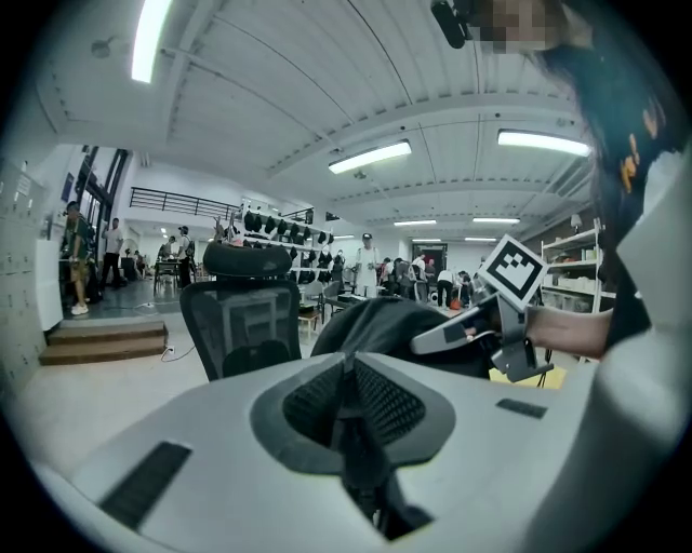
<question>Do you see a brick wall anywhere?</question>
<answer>no</answer>
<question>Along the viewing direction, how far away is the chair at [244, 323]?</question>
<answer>0.60 m</answer>
